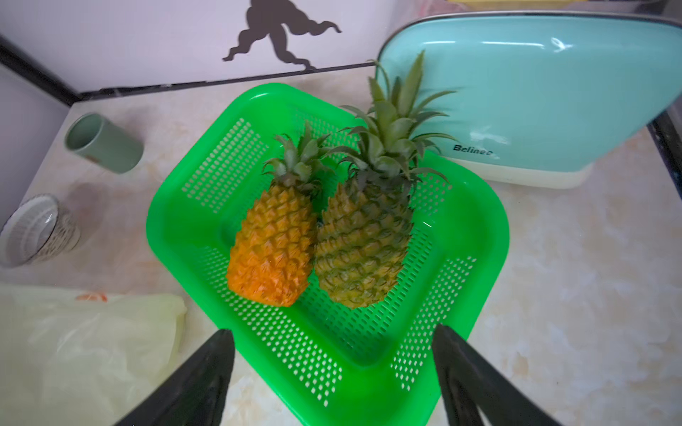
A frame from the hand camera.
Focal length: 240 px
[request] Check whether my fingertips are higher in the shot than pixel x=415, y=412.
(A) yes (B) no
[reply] A
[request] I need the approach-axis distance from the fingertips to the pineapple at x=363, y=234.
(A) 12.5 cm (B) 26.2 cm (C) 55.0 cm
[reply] A
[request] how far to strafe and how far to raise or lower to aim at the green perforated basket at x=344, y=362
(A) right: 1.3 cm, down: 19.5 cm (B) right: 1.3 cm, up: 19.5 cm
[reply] A
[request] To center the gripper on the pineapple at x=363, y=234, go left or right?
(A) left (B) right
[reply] B
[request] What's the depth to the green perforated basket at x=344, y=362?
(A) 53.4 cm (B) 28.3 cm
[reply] B
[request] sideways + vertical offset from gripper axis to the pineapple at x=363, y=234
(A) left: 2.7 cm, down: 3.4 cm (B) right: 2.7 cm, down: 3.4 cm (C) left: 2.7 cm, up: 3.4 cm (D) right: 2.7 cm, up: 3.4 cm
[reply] B
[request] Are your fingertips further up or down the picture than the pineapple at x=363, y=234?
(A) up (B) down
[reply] B
